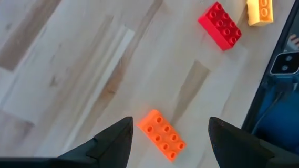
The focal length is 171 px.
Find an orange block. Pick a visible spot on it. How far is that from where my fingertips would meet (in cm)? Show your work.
Where the fingertips would meet: pixel (174, 125), depth ≈ 11.0 cm
Orange block: pixel (162, 134), depth ≈ 21.4 cm
Forward = object depth - fingertip depth = 21.4 - 11.0 = 10.4 cm
Right of the fingertips ≈ -0.5 cm
Down from the fingertips ≈ 2.9 cm
Distance = sqrt(forward^2 + right^2 + down^2) = sqrt(10.4^2 + (-0.5)^2 + 2.9^2) = 10.8 cm
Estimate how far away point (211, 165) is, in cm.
27.8
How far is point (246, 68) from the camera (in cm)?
29.2
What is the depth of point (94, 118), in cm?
21.1
